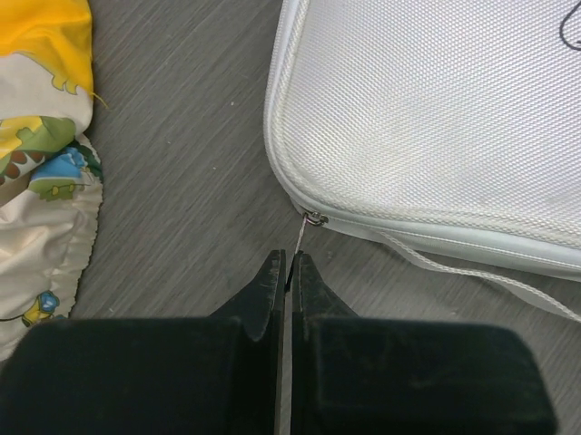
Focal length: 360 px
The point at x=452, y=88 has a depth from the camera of 13.9 centimetres.
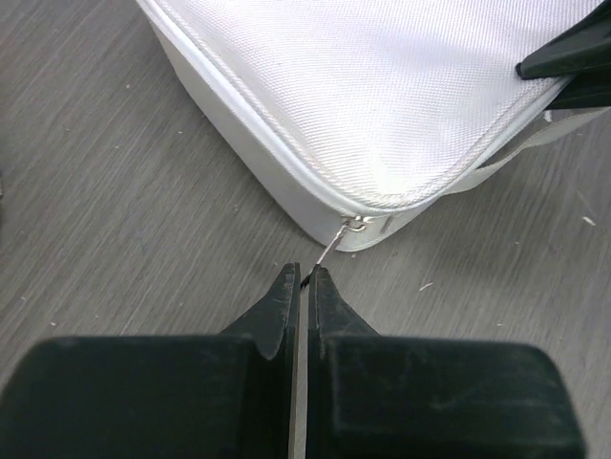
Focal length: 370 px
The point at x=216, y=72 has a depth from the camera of 15.2 centimetres.
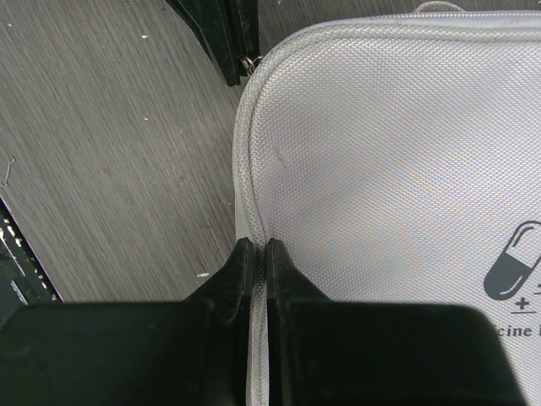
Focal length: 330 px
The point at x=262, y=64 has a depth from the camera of 12.5 centimetres.
